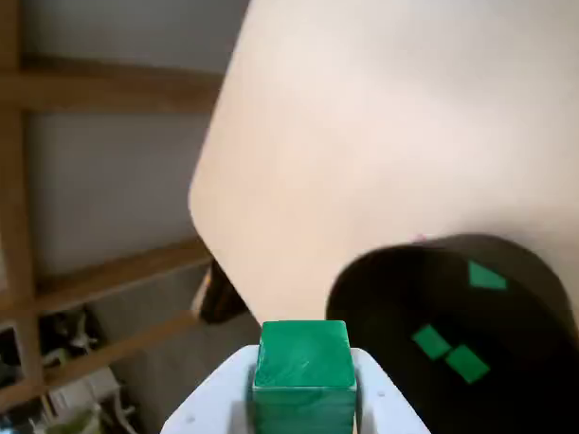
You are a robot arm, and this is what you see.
Query: How far away does pixel (451, 269) sit from the point where this was shot?
(1) 25.4 cm (2) 12.0 cm (3) 53.7 cm (4) 113.7 cm
Result: 1
Query: What distance separates pixel (394, 29) from pixel (451, 269)?
(1) 18.0 cm (2) 11.8 cm
Result: 1
Query: From where this photo was taken, how far away is pixel (567, 274)?
(1) 13.9 cm (2) 20.9 cm
Result: 2
Query: how far between pixel (443, 139) and pixel (416, 69)
(1) 5.4 cm (2) 9.2 cm
Result: 1
Query: Where along the depth axis is pixel (443, 139), counting from the camera?
(1) 24.5 cm (2) 15.2 cm
Result: 1
